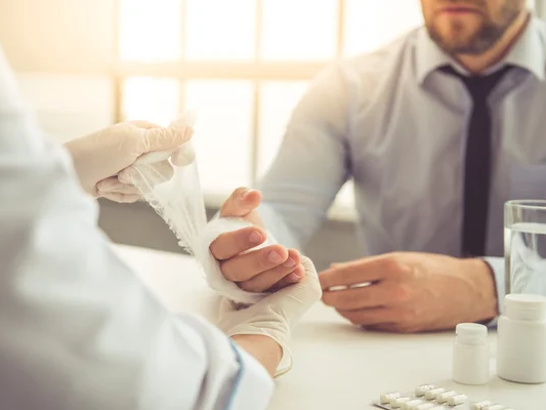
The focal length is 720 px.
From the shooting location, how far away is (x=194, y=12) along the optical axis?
8.34 feet

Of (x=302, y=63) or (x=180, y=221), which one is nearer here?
(x=180, y=221)

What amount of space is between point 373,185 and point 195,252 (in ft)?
2.70

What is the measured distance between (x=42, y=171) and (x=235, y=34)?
6.67 feet

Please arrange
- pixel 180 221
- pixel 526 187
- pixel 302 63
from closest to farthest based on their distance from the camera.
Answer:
pixel 180 221 → pixel 526 187 → pixel 302 63

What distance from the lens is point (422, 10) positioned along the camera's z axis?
156cm

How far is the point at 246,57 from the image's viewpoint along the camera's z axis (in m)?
2.40

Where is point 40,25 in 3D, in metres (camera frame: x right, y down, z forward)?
(-0.92, -0.71, 2.86)

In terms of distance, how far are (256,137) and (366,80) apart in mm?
777

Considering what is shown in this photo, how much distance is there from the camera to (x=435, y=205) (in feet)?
5.26

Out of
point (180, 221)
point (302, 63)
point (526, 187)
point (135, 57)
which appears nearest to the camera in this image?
point (180, 221)

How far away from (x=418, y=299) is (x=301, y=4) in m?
1.49

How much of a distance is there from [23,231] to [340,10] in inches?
73.6

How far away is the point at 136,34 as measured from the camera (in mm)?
2655

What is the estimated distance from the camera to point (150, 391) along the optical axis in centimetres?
51

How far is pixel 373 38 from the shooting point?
2.17m

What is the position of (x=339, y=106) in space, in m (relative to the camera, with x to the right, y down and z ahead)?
(0.16, -0.23, 1.69)

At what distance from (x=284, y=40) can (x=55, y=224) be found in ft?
6.35

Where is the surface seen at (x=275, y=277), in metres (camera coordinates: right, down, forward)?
(0.00, 0.09, 0.88)

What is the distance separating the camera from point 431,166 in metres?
1.59

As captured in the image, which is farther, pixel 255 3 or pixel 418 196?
pixel 255 3

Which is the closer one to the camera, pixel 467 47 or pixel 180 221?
pixel 180 221

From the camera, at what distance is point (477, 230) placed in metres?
1.53
